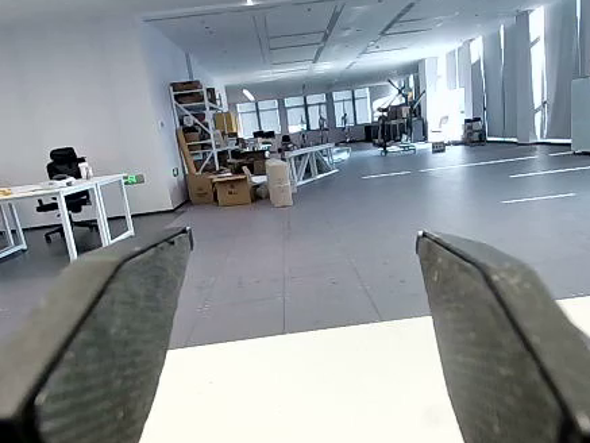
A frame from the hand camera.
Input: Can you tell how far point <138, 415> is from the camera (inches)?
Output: ~3.0 inches
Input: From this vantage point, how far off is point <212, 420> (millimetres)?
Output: ~349 millimetres
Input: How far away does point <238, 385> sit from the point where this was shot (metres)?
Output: ~0.392 metres
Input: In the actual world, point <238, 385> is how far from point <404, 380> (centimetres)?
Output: ~15.5 centimetres
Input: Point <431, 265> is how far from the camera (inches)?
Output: ~3.5 inches
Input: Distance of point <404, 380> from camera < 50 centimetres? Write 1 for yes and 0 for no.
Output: 1
